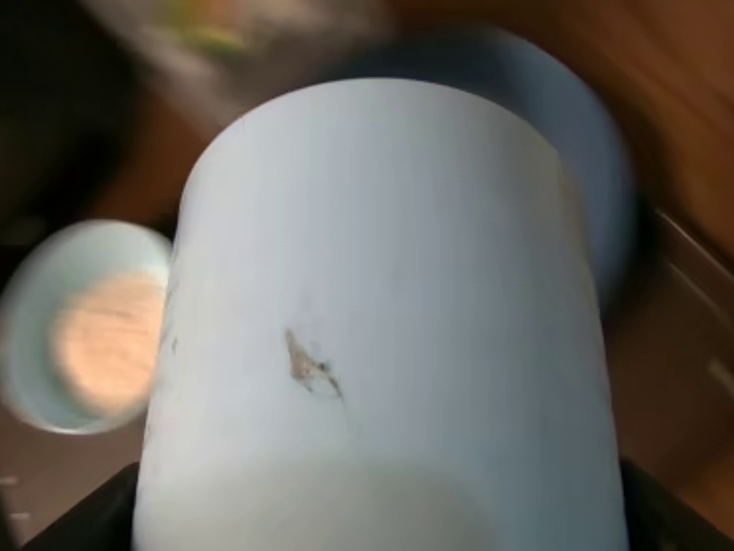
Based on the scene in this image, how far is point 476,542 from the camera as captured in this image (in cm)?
6.6

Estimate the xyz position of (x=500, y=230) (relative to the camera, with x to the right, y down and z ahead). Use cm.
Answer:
(1.8, -0.6, 8.6)

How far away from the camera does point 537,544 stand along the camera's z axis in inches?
2.69

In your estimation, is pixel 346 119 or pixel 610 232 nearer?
pixel 346 119

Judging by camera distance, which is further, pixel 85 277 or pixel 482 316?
pixel 85 277

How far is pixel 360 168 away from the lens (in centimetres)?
8.5

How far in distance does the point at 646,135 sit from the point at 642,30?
0.071 metres

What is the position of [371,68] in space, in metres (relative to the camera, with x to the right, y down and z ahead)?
(0.003, -0.121, 0.375)

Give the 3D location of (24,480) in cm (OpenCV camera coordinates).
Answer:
(-21.1, 12.7, 39.1)

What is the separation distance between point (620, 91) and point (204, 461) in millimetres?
359

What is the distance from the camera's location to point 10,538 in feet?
1.249

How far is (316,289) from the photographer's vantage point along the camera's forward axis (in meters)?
0.078

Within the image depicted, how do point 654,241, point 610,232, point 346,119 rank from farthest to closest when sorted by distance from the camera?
point 654,241, point 610,232, point 346,119

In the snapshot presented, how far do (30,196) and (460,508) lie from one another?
482mm

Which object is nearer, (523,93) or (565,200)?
(565,200)

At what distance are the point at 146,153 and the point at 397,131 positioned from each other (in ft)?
1.311

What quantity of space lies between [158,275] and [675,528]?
0.351 metres

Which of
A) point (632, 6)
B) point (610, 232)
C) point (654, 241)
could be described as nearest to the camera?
point (610, 232)

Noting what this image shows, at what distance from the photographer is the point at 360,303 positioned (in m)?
0.076

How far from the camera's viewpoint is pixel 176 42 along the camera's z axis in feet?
1.372

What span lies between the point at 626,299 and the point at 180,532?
0.298 metres

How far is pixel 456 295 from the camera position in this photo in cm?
7.8

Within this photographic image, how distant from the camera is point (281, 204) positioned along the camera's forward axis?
86 millimetres
